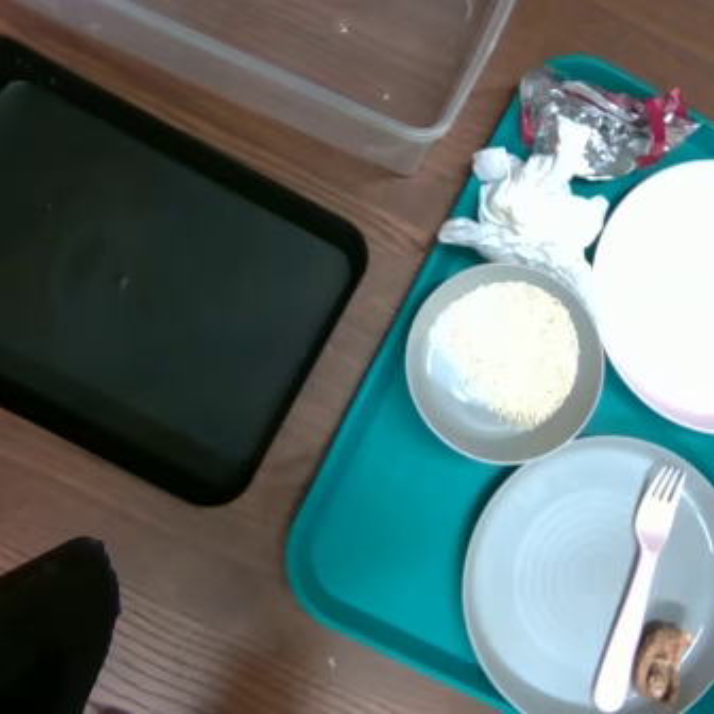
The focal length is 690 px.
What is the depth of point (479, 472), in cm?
44.8
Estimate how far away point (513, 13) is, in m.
0.49
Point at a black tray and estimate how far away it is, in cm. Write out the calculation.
Location: (56, 253)
Edges: (9, 406), (162, 124)
Size in the image = sqrt((162 - 9)**2 + (406 - 124)**2) = 321 px
True size ~ 19.6 cm
Distance from the camera = focal length * true size / size in the image = 690 * 19.6 / 321 = 42.1 cm
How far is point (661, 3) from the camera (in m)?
0.51
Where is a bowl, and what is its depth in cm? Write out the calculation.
Location: (464, 423)
Edges: (433, 293), (574, 434)
Size in the image = sqrt((574 - 433)**2 + (434 - 293)**2) = 199 px
True size ~ 12.3 cm
Distance from the camera = focal length * true size / size in the image = 690 * 12.3 / 199 = 42.6 cm
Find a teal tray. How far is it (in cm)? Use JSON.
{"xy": [402, 491], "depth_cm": 44.0}
